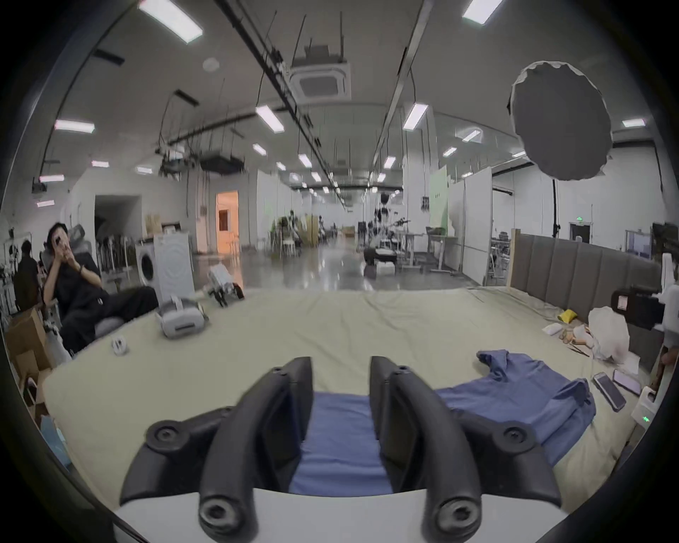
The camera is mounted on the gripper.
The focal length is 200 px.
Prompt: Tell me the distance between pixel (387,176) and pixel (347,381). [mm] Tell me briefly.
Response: Taking depth into account, pixel (387,176) and pixel (347,381) are 7563 millimetres apart.

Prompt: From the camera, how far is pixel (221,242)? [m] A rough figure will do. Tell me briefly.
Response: The camera sees pixel (221,242) at a depth of 6.48 metres.

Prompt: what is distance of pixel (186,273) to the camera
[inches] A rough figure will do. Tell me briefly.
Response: The camera sees pixel (186,273) at a depth of 83 inches.

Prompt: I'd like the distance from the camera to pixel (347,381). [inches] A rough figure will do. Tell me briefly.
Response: Relative to the camera, pixel (347,381) sits at a depth of 16 inches.

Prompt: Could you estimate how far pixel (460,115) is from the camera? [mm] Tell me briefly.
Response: Along the camera's viewing axis, pixel (460,115) is 4394 millimetres out.

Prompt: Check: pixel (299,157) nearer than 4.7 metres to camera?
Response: no

